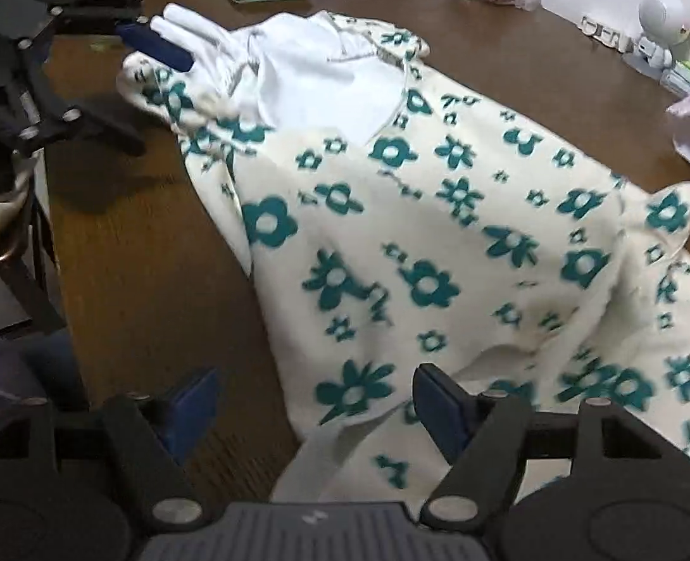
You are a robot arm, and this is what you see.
In this picture, how far from the camera is the spot at pixel (475, 308)? Report lengths in centimeters. Tell me briefly.
Answer: Roughly 21.1 cm from the viewpoint.
In this picture, how far from the camera is the spot at pixel (605, 117)? Report lengths in centimeters. Tell me briefly.
Answer: Roughly 37.5 cm from the viewpoint.
In this picture, how far from the camera is the spot at pixel (62, 194)? Report lengths in centimeters. Tell me briefly.
Answer: Roughly 25.4 cm from the viewpoint.
In this picture, how far from the camera is the spot at pixel (73, 121)? Report lengths in centimeters. Tell me briefly.
Answer: Roughly 18.6 cm from the viewpoint.
In this picture, how far from the camera is the spot at pixel (178, 254)? Report lengths in centimeters. Tell me briefly.
Answer: Roughly 22.8 cm from the viewpoint.
In this picture, how far from the camera is the spot at pixel (426, 458)? Report lengths in centimeters. Tell me briefly.
Answer: Roughly 15.9 cm from the viewpoint.
is the spot at pixel (542, 189) closer than 14 cm to the camera
Answer: no
